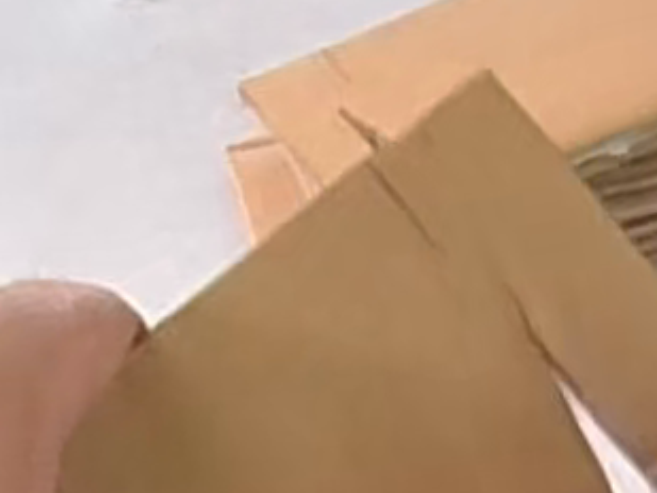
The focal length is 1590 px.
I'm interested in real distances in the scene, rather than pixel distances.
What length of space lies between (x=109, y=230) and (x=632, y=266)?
233 mm

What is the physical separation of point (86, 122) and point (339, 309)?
264 millimetres

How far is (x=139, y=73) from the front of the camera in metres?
0.518

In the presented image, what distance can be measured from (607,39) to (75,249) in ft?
0.546

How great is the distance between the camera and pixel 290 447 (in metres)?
0.247

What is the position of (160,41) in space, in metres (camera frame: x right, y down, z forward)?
(-0.056, -0.068, 0.529)

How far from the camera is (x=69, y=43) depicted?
1.747ft

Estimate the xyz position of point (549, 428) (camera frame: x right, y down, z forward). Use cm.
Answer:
(3.7, 3.0, 26.4)

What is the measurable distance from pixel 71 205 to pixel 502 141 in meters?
0.234

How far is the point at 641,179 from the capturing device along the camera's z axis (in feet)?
1.453

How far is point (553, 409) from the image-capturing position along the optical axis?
0.871ft

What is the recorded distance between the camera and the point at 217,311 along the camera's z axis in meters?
0.252

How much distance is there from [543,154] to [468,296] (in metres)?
0.031

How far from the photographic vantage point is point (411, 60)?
1.471ft

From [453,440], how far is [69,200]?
0.827 ft

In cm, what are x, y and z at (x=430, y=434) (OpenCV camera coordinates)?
(1.6, 3.0, 25.5)

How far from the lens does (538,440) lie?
10.33 inches

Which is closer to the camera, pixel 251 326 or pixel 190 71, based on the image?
pixel 251 326

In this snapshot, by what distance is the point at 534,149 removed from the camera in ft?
0.908
